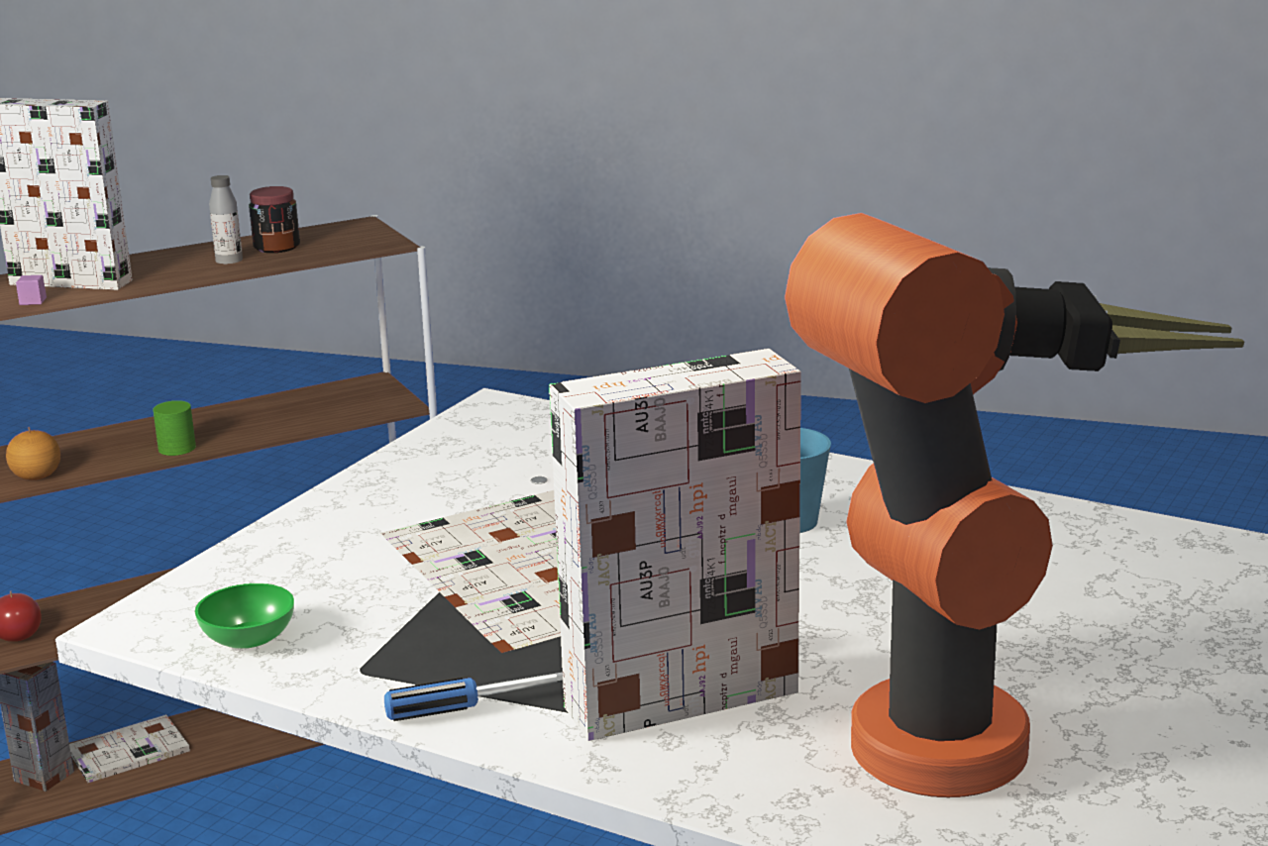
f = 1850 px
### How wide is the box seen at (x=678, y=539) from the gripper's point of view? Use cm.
Around 20 cm across.

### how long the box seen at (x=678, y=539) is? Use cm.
Maybe 30 cm.

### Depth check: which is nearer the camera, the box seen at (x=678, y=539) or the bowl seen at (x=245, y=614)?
Looks like the box.

